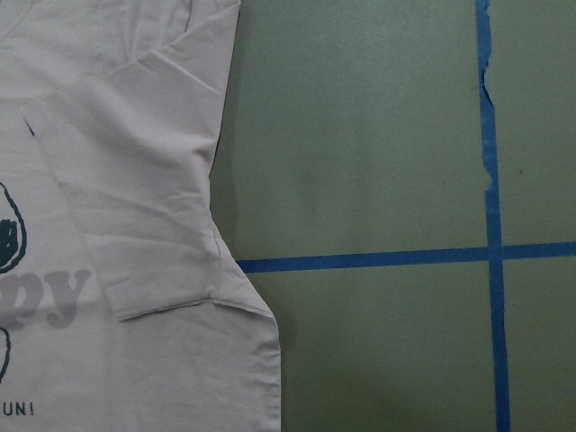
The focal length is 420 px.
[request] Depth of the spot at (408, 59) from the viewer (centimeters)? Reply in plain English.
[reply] The spot at (408, 59) sits 30.0 cm from the camera.
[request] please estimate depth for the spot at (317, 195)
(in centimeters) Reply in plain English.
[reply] The spot at (317, 195) lies at roughly 30.3 cm from the camera.
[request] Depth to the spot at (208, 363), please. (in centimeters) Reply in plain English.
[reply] The distance between the lens and the spot at (208, 363) is 30.5 cm.
